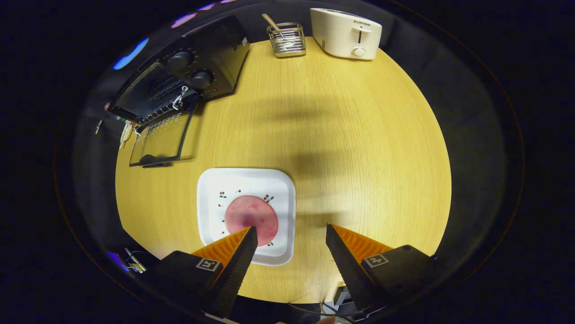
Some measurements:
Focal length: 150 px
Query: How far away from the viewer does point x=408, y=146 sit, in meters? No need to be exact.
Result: The camera sees point x=408, y=146 at a depth of 0.18m.
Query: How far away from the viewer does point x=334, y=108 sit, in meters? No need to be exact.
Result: The camera sees point x=334, y=108 at a depth of 0.21m.
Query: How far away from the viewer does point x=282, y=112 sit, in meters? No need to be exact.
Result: The camera sees point x=282, y=112 at a depth of 0.22m.
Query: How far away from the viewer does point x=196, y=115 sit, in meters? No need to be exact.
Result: The camera sees point x=196, y=115 at a depth of 0.25m.
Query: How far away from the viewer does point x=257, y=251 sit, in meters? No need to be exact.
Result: The camera sees point x=257, y=251 at a depth of 0.20m.
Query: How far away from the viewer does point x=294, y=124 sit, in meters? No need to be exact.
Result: The camera sees point x=294, y=124 at a depth of 0.22m.
